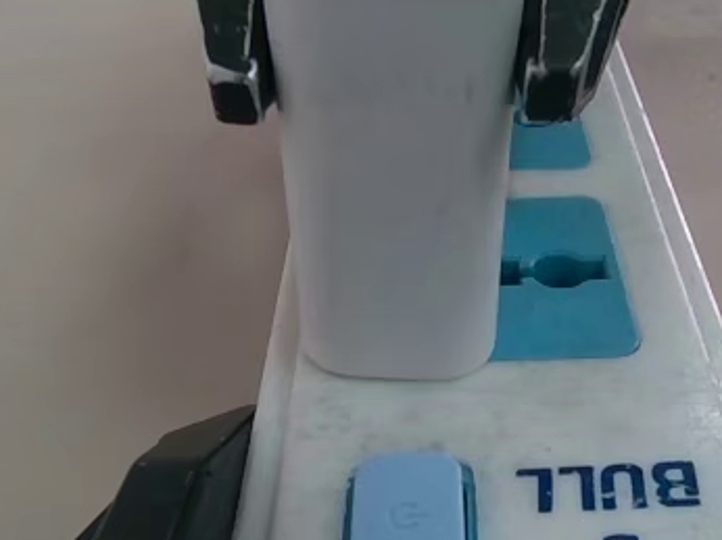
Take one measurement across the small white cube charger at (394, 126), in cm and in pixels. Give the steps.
True size ≈ 2.1 cm
Edge pixels: (282, 126), (512, 126)
Size in the image = 512 − 282 = 230 px
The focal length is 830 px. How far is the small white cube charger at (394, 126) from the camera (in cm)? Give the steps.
Distance from the camera = focal length × true size / size in the image = 830 × 2.1 / 230 = 7.6 cm
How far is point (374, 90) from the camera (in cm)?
7.1
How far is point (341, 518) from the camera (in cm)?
8.3
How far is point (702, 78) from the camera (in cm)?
20.9
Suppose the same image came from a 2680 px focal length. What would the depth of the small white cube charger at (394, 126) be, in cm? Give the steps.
Distance from the camera = focal length × true size / size in the image = 2680 × 2.1 / 230 = 24.5 cm
